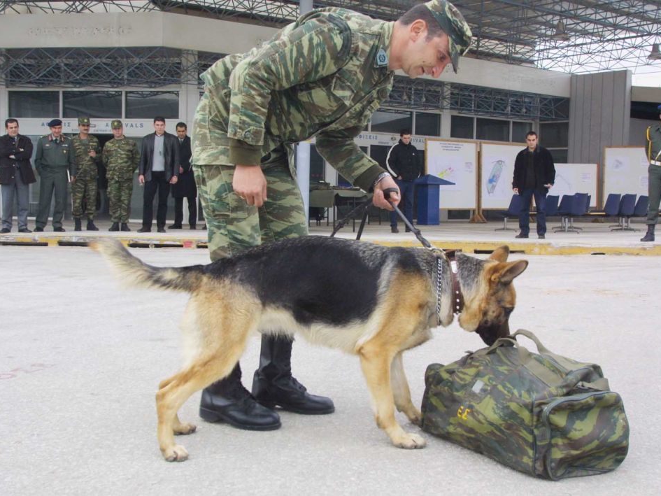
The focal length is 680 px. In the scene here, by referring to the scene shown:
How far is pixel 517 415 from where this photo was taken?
2653mm

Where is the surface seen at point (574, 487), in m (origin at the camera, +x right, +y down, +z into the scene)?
(0.93, 0.91, 2.59)

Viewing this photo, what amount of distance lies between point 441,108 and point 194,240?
11716mm

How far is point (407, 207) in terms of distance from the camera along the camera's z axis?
1440cm

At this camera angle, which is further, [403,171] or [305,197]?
[403,171]

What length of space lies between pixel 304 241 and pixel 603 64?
28.1m

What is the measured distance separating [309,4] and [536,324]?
25.7 feet

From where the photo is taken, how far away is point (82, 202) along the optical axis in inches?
540

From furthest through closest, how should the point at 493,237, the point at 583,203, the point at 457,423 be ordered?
1. the point at 583,203
2. the point at 493,237
3. the point at 457,423

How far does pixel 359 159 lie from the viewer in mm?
3936

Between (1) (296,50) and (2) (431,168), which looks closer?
(1) (296,50)

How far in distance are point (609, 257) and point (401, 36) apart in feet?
29.3

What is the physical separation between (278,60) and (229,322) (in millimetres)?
1158

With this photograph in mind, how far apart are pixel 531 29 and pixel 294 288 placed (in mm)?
22204

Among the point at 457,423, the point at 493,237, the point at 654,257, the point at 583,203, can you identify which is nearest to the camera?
the point at 457,423

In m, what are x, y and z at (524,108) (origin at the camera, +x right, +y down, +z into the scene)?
(6.45, -4.63, 22.69)

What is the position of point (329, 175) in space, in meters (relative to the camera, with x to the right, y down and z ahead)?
(-0.02, -2.12, 20.02)

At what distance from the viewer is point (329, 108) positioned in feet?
10.7

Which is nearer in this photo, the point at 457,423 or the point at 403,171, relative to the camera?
the point at 457,423

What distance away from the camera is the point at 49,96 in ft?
59.8

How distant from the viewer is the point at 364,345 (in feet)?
9.82

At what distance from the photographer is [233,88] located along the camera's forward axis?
3050 millimetres

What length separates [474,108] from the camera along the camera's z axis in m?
21.5
